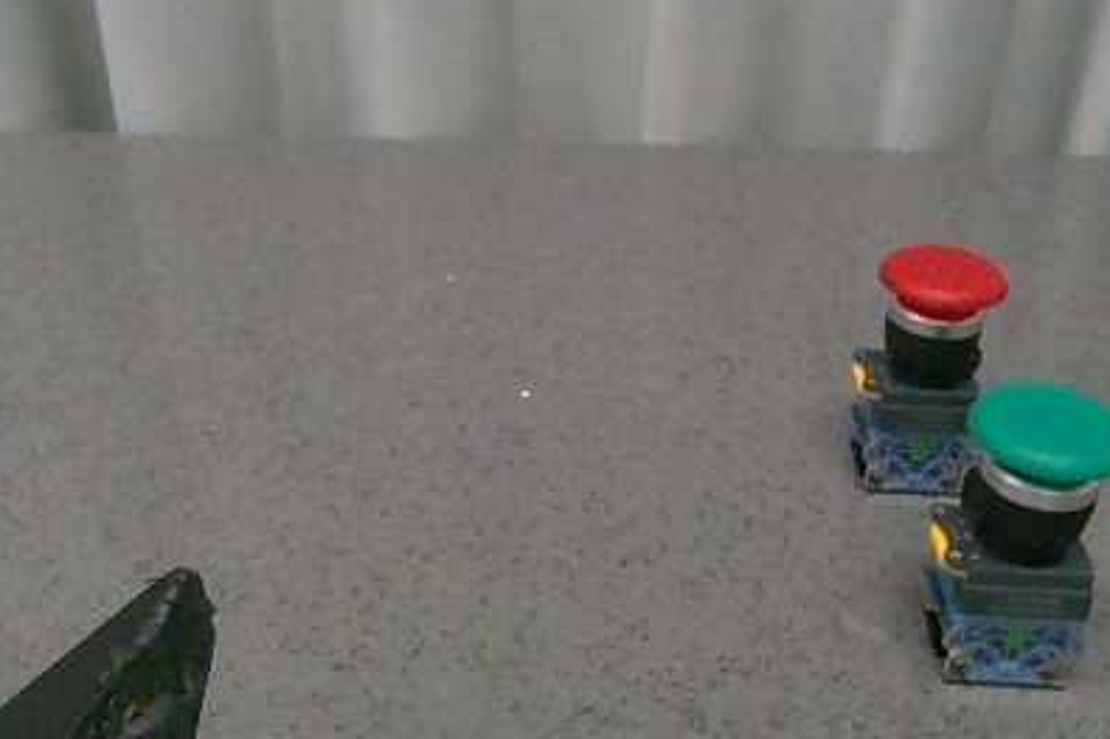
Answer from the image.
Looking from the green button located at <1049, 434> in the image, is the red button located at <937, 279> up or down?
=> up
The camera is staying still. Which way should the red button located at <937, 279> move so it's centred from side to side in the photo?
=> left
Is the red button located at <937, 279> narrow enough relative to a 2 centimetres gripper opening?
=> no
